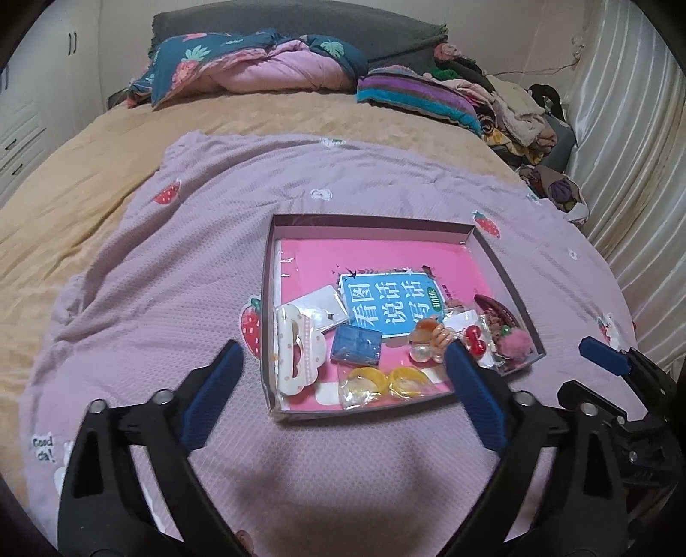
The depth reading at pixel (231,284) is 27 centimetres.
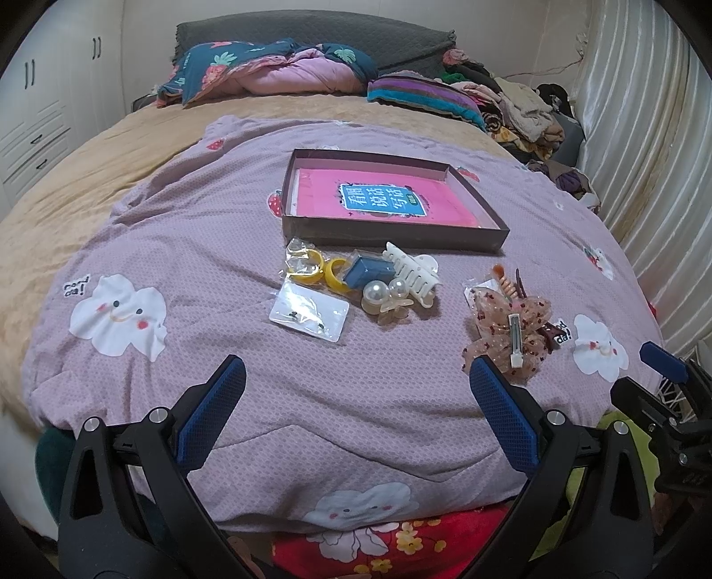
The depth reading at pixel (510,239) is 39 centimetres.
